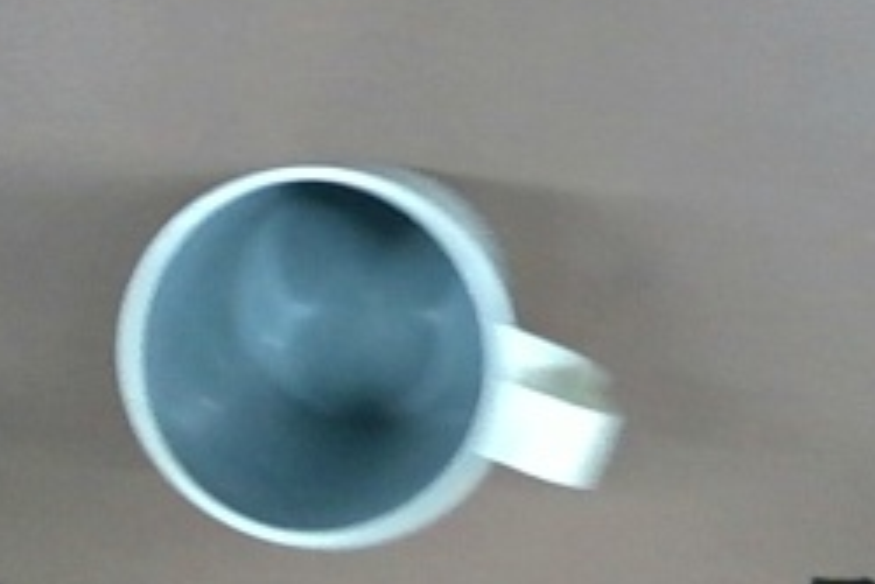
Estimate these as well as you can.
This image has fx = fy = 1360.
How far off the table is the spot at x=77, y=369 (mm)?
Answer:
The spot at x=77, y=369 is 0 mm above the table.
